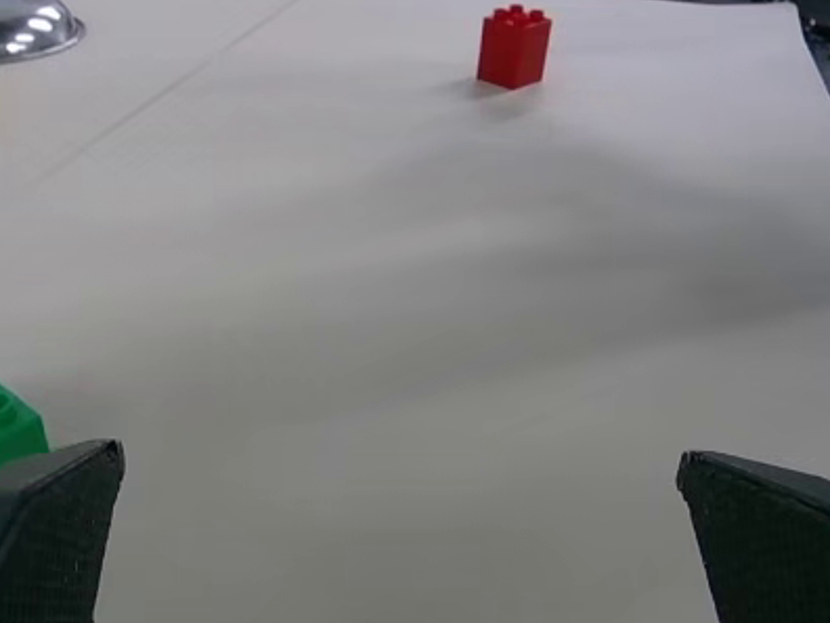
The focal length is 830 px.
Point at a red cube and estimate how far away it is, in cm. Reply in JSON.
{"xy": [516, 36], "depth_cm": 51.3}
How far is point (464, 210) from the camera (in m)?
0.392
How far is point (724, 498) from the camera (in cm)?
9.3
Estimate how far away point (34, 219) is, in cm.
38.9
